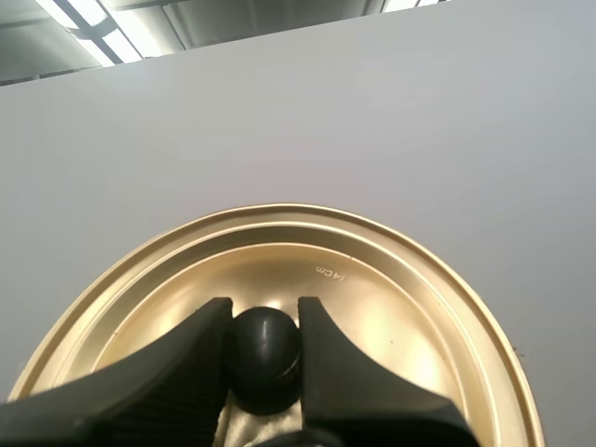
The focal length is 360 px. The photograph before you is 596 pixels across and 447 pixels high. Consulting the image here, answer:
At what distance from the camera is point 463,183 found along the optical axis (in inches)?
10.16

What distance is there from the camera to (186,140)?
0.312m

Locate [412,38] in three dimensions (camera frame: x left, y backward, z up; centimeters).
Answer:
(-10.6, -35.6, 18.2)

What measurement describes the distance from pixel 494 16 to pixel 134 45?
2.130m

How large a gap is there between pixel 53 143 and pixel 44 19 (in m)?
1.983

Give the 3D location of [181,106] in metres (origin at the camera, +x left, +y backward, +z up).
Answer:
(0.115, -0.337, 0.108)

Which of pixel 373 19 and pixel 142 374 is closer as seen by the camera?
pixel 142 374

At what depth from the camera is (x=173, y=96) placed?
0.345 metres

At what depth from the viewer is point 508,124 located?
0.285m

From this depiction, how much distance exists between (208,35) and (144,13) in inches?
13.15

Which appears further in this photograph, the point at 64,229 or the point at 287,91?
the point at 287,91

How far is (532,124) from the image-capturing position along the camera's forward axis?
28.3cm

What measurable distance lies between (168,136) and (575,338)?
32.5cm

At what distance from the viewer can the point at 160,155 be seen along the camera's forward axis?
30.5 centimetres

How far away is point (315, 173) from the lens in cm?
27.7

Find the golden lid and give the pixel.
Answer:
[390, 297]

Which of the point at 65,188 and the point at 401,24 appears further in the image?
the point at 401,24

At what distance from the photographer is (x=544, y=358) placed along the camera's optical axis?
19.3 cm
